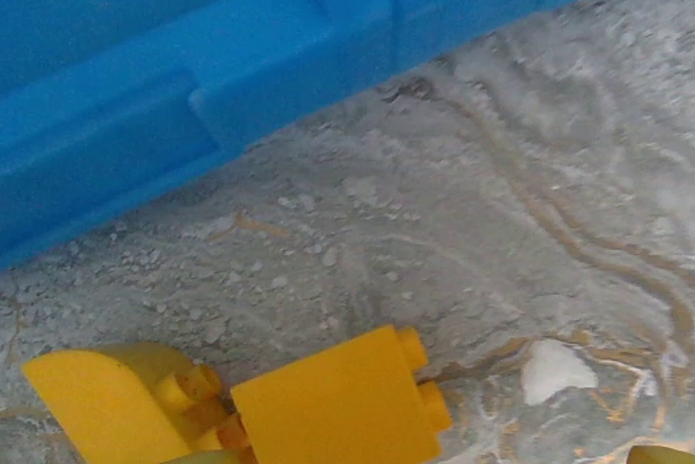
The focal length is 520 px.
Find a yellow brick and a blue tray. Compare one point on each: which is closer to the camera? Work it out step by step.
Yellow brick: at (336, 421), depth ≈ 11.4 cm
Blue tray: at (140, 73), depth ≈ 9.1 cm
Comparison: 9.1 < 11.4
Answer: blue tray
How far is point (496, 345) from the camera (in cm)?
14.9
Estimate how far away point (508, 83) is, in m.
0.152
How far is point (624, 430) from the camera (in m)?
0.150
